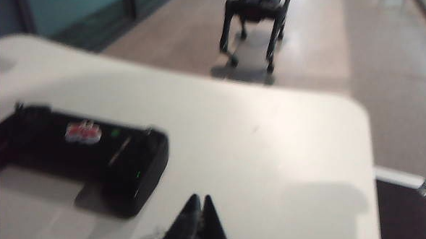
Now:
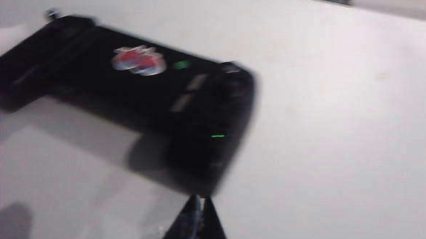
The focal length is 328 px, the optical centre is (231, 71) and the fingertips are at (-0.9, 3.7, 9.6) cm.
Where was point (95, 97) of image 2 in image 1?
[51, 161]
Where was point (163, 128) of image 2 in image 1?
[101, 177]
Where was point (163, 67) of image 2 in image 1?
[101, 136]
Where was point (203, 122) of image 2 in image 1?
[128, 168]
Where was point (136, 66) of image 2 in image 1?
[82, 138]
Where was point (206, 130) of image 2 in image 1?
[130, 173]
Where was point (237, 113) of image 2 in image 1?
[153, 160]
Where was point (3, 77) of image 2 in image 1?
out of view
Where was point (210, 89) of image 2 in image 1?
[133, 147]
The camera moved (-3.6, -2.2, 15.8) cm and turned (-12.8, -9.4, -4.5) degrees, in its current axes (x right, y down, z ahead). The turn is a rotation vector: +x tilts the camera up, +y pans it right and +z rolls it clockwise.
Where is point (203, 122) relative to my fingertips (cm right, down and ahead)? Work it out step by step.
Same point in image 1: (128, 168)
Lens distortion: small
With the camera's turn undone = (128, 168) rotated by (12.8, 9.4, 4.5) degrees = (184, 84)
Parallax in y = 84 - 122 = -38 px
Pixels from centre = 84 - 71 = 13 px
Depth = (focal length · move down - pixels from centre · move ahead) / parallax = (328 · (-2.2) - 13 · 15.8) / (-38) = (-721.6 - 205.4) / (-38) = -927 / (-38) = 24.4 cm
Right of the camera = (x - centre x) · depth / focal length = (203 - 231) · 24.4 / 328 = -2.1 cm
Down from the camera = (y - centre y) · depth / focal length = (122 - 71) · 24.4 / 328 = 3.8 cm
From the fingertips = (right, down, depth) - fingertips = (-2.1, 3.8, 24.4) - (-0.9, 3.7, 9.6) = (-1.2, 0.1, 14.8) cm
Would the fingertips close on that exact spot? no
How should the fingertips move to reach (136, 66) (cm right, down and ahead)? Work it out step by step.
Same point in image 1: (82, 138)
Lens distortion: small, but the shift is too small to rely on once the turn is undone
Depth ≈ 29.0 cm
Right of the camera = (x - centre x) · depth / focal length = (136 - 231) · 29.0 / 328 = -8.4 cm
Down from the camera = (y - centre y) · depth / focal length = (66 - 71) · 29.0 / 328 = -0.4 cm
From the fingertips = (right, down, depth) - fingertips = (-8.4, -0.4, 29.0) - (-0.9, 3.7, 9.6) = (-7.5, -4.1, 19.4) cm
Would the fingertips close on that exact spot? no
